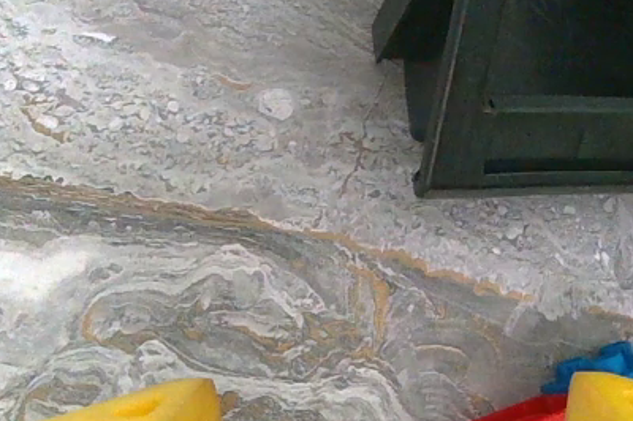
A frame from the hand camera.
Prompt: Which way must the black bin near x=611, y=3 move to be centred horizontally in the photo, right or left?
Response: Left

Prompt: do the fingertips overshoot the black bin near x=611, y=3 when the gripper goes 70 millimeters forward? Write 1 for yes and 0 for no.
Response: 0

